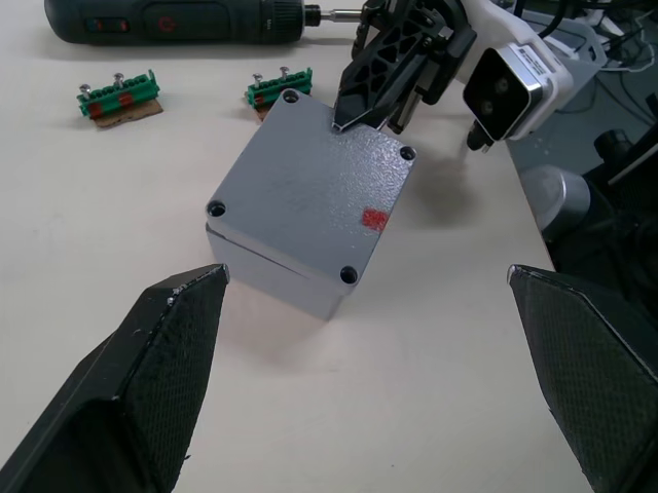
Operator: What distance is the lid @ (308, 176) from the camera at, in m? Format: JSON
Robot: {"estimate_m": 0.175}
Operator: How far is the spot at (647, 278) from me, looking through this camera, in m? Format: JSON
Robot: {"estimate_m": 0.299}
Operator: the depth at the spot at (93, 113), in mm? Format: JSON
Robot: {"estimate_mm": 244}
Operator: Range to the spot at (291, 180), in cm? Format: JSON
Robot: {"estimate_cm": 17.3}
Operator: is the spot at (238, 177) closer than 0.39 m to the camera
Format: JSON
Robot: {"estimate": true}
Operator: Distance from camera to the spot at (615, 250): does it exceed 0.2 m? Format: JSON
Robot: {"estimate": true}
